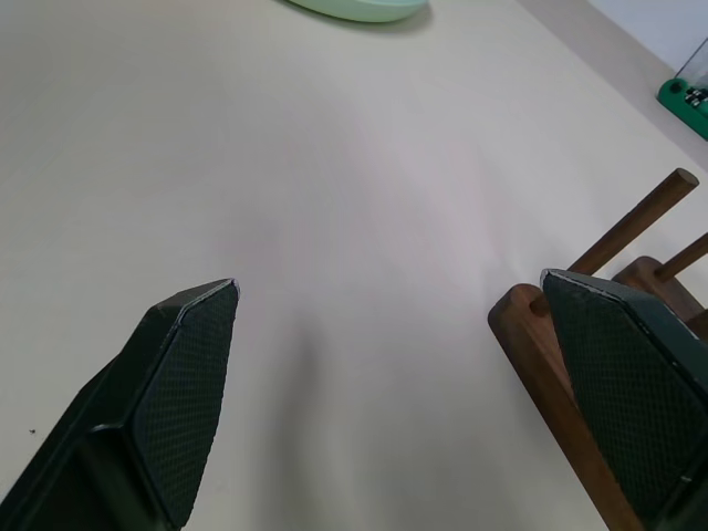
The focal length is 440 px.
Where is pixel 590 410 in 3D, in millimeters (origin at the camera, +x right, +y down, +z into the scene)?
(46, 28, 83)

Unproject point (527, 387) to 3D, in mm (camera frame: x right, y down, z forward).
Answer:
(76, 52, 184)

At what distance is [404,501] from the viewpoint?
0.460 feet

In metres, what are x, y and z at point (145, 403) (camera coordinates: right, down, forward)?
(-0.028, 0.019, 0.060)

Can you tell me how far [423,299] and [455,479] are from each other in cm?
7.5

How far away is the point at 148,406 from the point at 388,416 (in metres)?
0.11

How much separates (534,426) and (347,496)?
86 mm

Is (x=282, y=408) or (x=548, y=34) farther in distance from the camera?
(x=548, y=34)

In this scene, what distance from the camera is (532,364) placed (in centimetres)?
17.9

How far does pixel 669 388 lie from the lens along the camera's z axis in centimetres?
6.2

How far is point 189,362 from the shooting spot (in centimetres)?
7.4

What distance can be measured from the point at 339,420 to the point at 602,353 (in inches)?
3.69

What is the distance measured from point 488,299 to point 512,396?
48 mm

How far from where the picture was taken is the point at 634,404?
0.07 m

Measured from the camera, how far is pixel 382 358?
170 mm

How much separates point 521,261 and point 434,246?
0.05m

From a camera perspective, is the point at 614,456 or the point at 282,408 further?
the point at 282,408

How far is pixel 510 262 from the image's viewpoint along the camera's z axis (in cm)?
22.8

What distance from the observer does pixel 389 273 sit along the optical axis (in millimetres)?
198

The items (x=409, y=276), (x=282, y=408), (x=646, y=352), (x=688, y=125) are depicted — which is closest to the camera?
(x=646, y=352)

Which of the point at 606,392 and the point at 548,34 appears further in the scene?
the point at 548,34

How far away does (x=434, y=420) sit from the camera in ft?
0.53

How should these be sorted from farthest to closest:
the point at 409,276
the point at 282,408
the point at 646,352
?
1. the point at 409,276
2. the point at 282,408
3. the point at 646,352
